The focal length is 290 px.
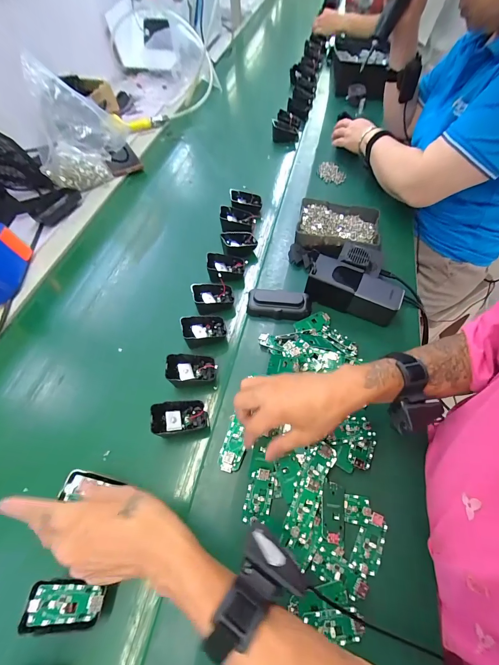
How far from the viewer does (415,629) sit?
257 mm

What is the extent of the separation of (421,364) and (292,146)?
769 millimetres

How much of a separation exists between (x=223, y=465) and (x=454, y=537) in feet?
0.855

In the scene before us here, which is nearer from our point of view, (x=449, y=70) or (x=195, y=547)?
(x=195, y=547)

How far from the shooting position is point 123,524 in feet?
0.831

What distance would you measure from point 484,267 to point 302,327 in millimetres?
548

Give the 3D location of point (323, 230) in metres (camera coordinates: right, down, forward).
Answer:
(0.158, -0.205, 0.602)

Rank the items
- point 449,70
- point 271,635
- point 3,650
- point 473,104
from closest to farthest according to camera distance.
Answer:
point 271,635, point 3,650, point 473,104, point 449,70

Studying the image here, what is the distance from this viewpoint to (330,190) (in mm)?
740

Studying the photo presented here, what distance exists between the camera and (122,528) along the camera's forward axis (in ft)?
0.825

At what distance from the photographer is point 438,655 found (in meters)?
0.233

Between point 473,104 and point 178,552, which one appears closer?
point 178,552

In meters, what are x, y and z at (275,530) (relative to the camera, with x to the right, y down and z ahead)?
(0.032, 0.231, 0.310)

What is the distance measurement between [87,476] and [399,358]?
0.397 m

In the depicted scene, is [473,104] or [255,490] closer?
[255,490]

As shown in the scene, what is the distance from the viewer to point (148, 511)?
0.261 metres

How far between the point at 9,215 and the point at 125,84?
2.465 ft

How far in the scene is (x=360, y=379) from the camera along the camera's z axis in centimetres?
29.9

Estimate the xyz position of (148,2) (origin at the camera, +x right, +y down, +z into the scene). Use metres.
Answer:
(-0.310, -1.055, 1.088)

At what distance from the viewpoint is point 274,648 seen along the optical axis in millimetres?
185

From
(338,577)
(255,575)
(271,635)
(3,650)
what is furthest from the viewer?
(3,650)

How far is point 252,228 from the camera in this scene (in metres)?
0.636

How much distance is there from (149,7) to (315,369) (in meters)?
1.365
